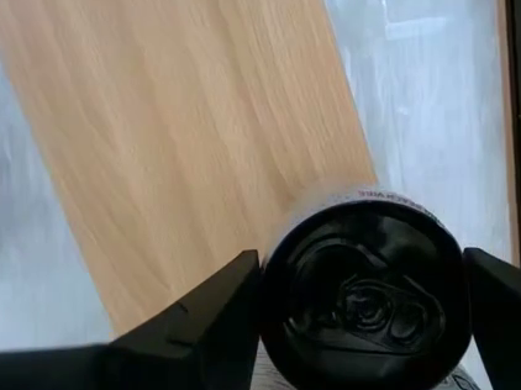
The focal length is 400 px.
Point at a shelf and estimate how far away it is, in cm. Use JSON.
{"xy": [178, 133], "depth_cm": 24.9}
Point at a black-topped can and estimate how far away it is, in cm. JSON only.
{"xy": [363, 310], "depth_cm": 9.8}
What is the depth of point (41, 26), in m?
0.237
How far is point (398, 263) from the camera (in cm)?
9.7
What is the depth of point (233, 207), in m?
0.257
